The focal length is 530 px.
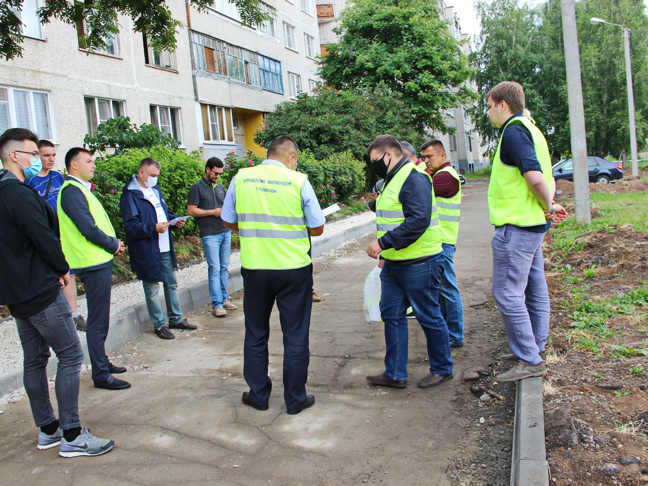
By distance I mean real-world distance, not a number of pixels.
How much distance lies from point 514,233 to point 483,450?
1.53 metres

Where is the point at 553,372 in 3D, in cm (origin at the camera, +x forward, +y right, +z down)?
(400, 172, 98)

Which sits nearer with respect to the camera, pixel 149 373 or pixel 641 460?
pixel 641 460

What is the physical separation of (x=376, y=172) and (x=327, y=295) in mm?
3721

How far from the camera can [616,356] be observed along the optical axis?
13.5ft

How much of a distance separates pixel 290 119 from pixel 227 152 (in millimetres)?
3622

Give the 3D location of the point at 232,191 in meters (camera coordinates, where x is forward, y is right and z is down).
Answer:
(4.01, -0.69, -0.39)

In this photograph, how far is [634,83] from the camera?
34.8 metres

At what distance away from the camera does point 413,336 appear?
18.2 feet

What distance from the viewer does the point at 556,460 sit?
284cm

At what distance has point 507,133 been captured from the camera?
3.81m

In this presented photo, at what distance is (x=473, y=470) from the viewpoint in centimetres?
307

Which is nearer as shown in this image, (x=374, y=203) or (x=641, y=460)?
(x=641, y=460)

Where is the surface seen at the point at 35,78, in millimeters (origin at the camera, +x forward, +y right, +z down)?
(15533, -8360, -4766)

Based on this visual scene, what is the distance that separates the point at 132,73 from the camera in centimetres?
1902

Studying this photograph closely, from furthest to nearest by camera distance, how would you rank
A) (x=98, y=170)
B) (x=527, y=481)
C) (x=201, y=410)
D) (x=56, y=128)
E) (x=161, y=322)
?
(x=56, y=128) > (x=98, y=170) > (x=161, y=322) > (x=201, y=410) > (x=527, y=481)

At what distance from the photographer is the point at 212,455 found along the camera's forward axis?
332 cm

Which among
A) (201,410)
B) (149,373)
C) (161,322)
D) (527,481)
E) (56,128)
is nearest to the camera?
(527,481)

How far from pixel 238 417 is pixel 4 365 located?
2.43 metres

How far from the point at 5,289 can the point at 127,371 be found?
1.98 meters

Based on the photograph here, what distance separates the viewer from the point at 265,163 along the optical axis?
395 cm

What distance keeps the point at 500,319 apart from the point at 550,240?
4.86m

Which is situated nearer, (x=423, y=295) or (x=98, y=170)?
(x=423, y=295)
